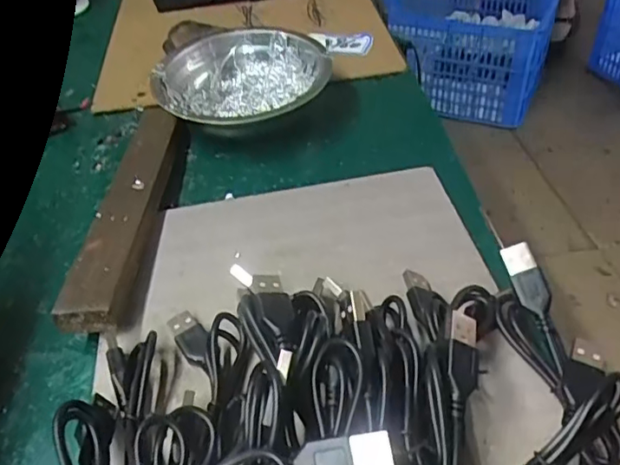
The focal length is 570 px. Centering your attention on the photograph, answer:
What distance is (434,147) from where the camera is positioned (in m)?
0.369

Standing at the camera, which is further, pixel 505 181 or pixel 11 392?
pixel 505 181

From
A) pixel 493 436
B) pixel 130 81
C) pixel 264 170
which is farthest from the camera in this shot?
pixel 130 81

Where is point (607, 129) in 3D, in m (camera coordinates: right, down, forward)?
(0.649, -0.224, 1.241)

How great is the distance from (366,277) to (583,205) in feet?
3.438

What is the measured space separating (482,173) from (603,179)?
26.6 cm

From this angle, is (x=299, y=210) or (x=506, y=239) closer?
(x=299, y=210)

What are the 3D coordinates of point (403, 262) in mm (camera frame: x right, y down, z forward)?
(49, 16, 300)

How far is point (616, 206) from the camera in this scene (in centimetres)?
119.6

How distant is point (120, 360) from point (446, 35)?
0.987 metres

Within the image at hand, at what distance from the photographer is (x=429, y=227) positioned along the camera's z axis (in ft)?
1.048

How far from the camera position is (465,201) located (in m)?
0.336

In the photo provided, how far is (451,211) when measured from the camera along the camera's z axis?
32.6cm

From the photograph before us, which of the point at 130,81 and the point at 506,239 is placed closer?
the point at 130,81

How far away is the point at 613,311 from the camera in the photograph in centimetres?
107.8

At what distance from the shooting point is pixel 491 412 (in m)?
0.239

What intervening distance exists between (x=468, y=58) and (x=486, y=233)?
87.7 centimetres

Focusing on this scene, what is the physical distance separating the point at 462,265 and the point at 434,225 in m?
0.033

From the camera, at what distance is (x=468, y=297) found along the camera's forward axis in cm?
25.5

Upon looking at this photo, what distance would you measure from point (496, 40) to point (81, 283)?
0.947 metres

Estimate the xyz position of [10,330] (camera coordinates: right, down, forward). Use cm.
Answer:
(-15.9, 5.2, 30.2)

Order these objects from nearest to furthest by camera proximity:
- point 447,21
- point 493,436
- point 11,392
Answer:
1. point 493,436
2. point 11,392
3. point 447,21

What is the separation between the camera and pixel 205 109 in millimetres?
422
